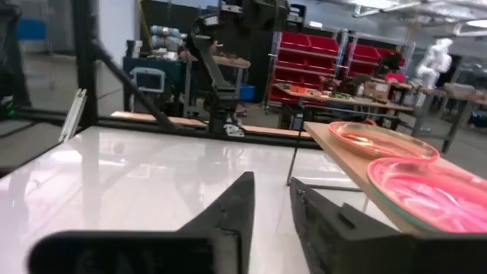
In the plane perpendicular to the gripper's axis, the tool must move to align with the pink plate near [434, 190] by 19 cm right and 9 cm down.
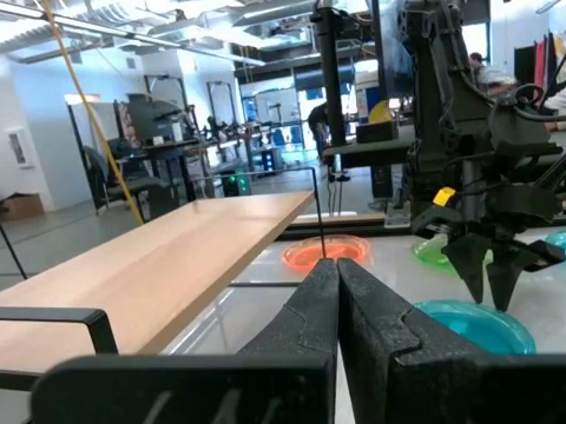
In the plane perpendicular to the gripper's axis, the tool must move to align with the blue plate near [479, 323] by 18 cm right and 19 cm down.
